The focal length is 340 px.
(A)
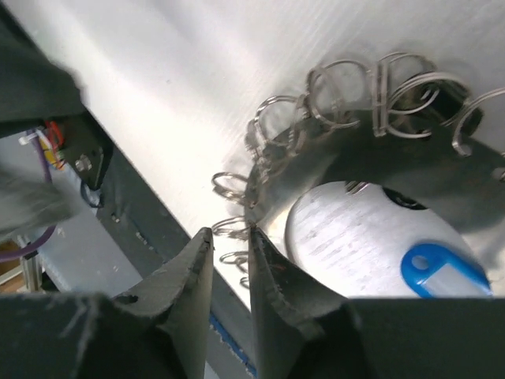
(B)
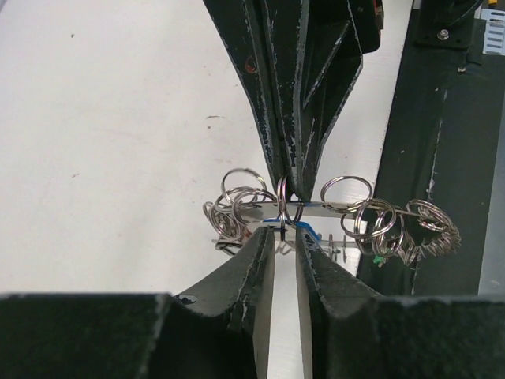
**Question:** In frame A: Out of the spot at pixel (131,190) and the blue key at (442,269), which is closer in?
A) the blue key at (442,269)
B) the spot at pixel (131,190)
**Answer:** A) the blue key at (442,269)

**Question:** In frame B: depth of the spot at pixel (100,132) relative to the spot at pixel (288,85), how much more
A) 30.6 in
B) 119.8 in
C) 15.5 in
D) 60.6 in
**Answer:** C) 15.5 in

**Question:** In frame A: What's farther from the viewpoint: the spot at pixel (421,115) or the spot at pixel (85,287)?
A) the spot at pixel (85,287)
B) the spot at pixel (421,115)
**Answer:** A) the spot at pixel (85,287)

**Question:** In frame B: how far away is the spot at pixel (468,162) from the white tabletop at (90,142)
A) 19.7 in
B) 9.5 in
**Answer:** A) 19.7 in

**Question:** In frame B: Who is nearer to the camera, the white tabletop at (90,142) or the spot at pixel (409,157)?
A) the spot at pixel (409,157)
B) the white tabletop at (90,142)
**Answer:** A) the spot at pixel (409,157)

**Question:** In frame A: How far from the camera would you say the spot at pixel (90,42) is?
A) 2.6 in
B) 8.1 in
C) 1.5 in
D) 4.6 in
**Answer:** B) 8.1 in

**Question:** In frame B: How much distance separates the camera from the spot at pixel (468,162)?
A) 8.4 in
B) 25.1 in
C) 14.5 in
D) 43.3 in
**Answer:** C) 14.5 in

